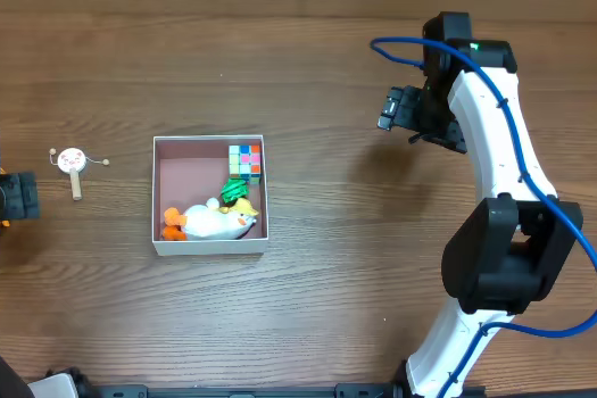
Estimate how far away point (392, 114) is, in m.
0.81
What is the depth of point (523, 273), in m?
0.52
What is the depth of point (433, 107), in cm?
70.3
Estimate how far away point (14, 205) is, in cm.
74.0
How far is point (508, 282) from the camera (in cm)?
52.4
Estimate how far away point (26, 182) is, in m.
0.77
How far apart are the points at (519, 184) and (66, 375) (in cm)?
57.9
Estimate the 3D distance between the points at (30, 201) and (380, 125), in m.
0.55
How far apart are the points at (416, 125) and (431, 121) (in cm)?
4.2
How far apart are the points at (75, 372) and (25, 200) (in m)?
0.26
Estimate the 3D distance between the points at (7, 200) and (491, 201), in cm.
61.8
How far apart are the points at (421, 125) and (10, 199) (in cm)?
60.7
